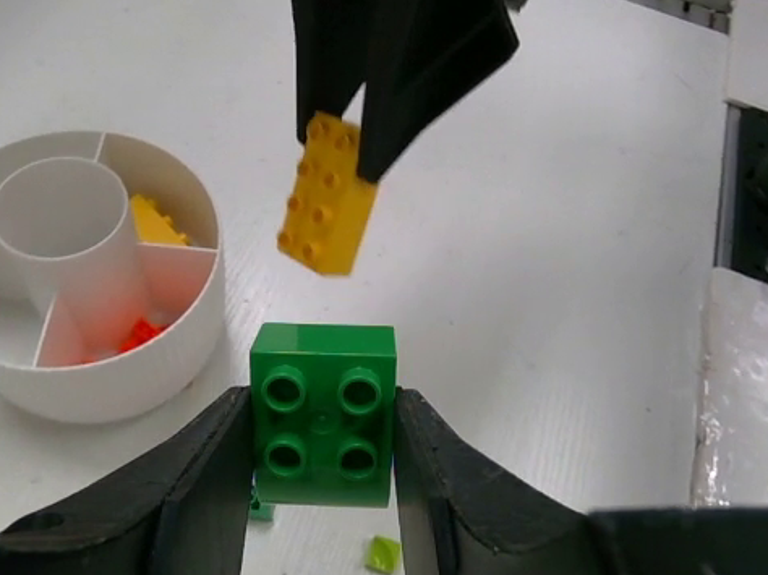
Claim one says the round white plastic divided dish at <38, 276> is the smaller object; claim two says the yellow plastic brick at <329, 203> is the smaller object. Which is wrong, claim one or claim two?
Claim one

Splitting the image down the middle, would the left piece hold less or more of the round white plastic divided dish at <38, 276> than the right piece?
More

Would the round white plastic divided dish at <38, 276> appear on the left or right if this photo were shown mirrored?
Right

Which of the yellow plastic brick at <329, 203> or the round white plastic divided dish at <38, 276> would be the wrong answer to 'which is bigger in real life?'
The yellow plastic brick

